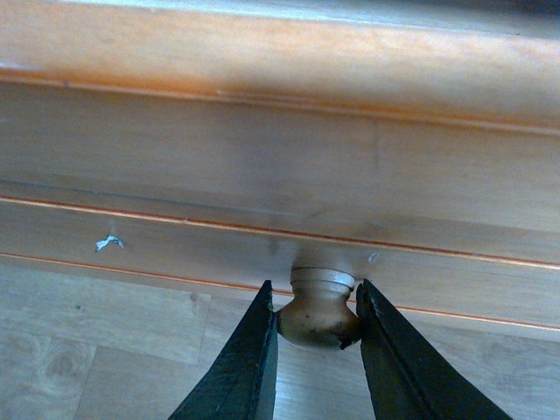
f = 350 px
| distance camera to point (x=453, y=383) | 6cm |
| point (x=474, y=327) → point (x=102, y=133) length | 14cm |
| depth to point (x=444, y=310) | 12cm |
